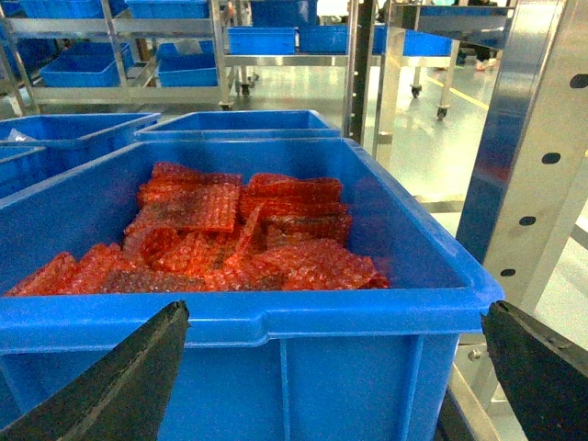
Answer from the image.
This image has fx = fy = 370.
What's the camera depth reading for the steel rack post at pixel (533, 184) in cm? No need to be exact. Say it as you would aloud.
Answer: twenty-six centimetres
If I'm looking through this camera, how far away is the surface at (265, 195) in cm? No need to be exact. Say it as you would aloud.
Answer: fifty-two centimetres
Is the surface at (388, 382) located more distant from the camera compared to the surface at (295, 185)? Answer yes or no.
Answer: no
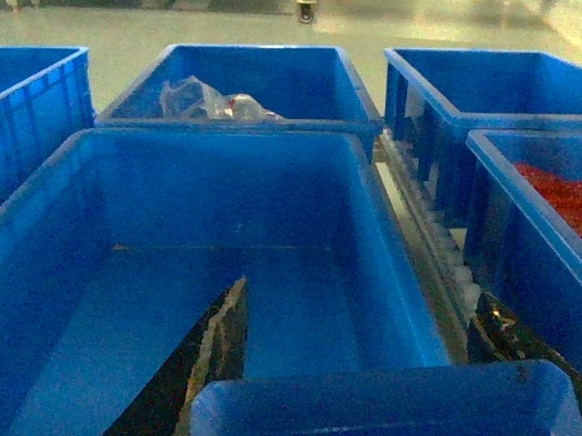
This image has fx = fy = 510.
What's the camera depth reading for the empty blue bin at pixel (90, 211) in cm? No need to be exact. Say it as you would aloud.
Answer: sixty centimetres
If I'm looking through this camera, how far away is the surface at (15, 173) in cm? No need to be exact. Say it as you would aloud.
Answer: seventy-six centimetres
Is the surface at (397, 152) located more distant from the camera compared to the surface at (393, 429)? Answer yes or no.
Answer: yes
